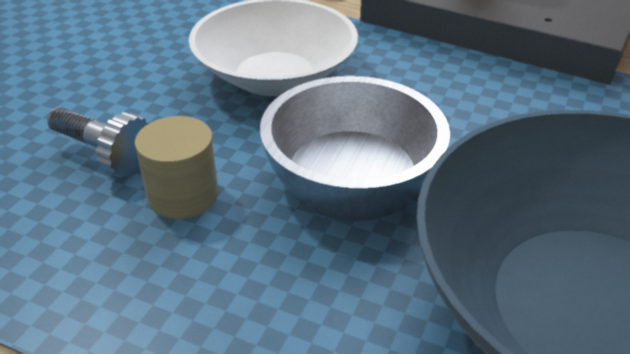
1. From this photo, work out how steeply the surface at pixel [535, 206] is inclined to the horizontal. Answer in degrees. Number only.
41
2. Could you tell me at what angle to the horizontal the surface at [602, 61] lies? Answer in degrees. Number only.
90
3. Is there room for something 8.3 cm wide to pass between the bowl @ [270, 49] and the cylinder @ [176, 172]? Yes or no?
no
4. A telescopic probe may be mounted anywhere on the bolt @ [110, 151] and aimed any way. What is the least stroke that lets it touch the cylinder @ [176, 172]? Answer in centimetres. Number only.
1.2
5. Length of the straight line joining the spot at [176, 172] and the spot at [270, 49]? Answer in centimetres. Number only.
14.4
